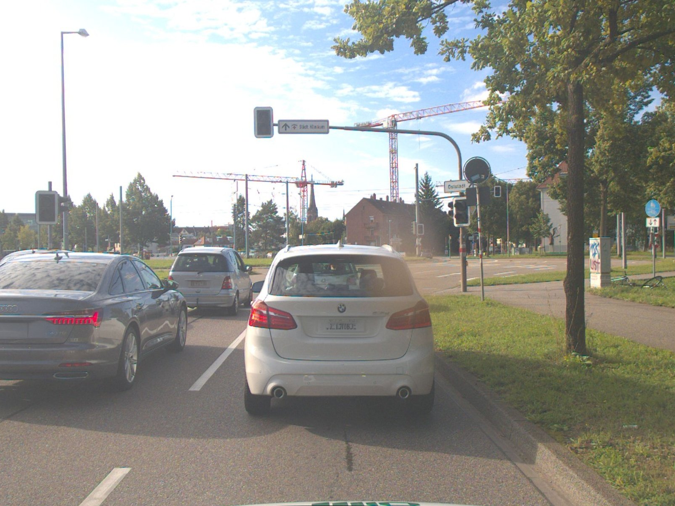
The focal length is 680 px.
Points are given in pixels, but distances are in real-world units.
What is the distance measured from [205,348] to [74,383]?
4223 mm

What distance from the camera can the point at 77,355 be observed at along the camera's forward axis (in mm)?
6452

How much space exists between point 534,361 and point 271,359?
3.69 metres

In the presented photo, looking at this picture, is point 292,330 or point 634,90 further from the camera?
point 634,90

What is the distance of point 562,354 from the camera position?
8.18 m

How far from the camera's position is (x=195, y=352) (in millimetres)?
10154

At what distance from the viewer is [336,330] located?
233 inches

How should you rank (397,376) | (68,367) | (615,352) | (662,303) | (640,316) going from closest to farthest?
(397,376) < (68,367) < (615,352) < (640,316) < (662,303)

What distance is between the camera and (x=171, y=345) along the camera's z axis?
1017 cm

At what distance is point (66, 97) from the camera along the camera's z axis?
26.5 meters

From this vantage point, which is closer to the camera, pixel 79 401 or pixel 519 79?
pixel 79 401

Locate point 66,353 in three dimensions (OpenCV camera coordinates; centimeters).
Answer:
(-257, 90, 642)

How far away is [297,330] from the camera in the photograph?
19.1 ft

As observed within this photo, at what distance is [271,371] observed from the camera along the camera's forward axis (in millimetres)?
5778

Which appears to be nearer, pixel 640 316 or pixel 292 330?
pixel 292 330

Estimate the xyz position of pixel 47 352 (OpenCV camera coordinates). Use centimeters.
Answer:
(-276, 90, 645)

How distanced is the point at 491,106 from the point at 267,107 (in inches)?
548

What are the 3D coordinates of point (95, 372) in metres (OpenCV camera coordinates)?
(-2.33, 1.10, 6.56)

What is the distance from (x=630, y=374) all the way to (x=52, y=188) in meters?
18.6

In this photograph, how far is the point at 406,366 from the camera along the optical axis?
5.81m

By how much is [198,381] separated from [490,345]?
404 cm

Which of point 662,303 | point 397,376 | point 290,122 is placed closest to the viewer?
point 397,376

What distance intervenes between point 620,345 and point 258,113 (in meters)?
16.7
